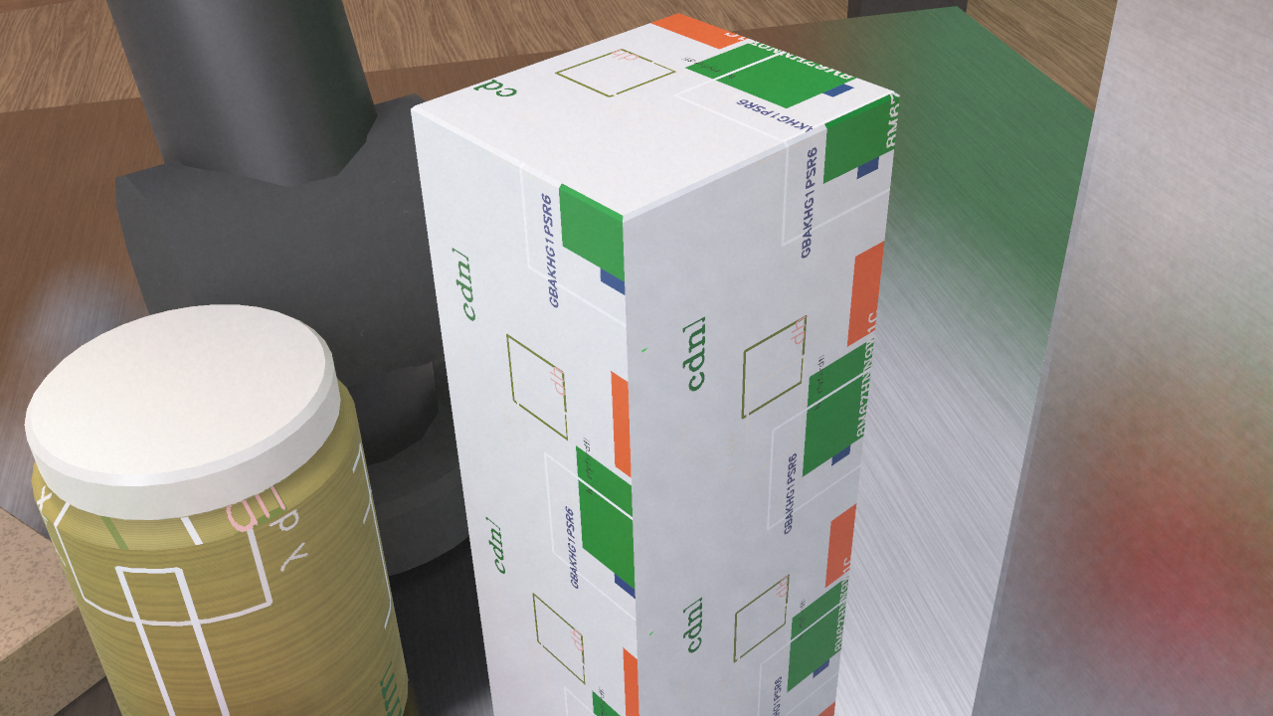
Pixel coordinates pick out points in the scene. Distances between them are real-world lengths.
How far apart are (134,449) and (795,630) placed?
175mm

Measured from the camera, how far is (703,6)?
273.3 centimetres

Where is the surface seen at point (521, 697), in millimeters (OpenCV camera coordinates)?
(-32, 94, 348)

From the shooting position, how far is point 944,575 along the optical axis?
1.498 ft

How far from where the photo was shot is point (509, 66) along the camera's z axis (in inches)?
33.65

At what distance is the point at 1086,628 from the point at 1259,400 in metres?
0.060

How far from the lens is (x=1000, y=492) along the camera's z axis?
49.2 cm

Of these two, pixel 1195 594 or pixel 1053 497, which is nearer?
pixel 1195 594

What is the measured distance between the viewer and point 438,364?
0.511 metres

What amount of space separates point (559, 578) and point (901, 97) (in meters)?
0.577

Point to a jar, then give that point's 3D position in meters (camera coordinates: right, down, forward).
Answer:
(218, 518), at (-0.105, 0.040, 0.313)

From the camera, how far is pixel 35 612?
1.326 ft

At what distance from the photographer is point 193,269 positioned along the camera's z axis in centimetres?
38.4

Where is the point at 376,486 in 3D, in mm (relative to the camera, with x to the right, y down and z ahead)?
(-94, 46, 451)

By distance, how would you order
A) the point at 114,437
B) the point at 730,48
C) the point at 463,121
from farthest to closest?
the point at 114,437, the point at 730,48, the point at 463,121

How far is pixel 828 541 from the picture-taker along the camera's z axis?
12.71 inches

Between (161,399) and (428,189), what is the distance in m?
0.110

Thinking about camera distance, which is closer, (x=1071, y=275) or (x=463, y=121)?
(x=1071, y=275)
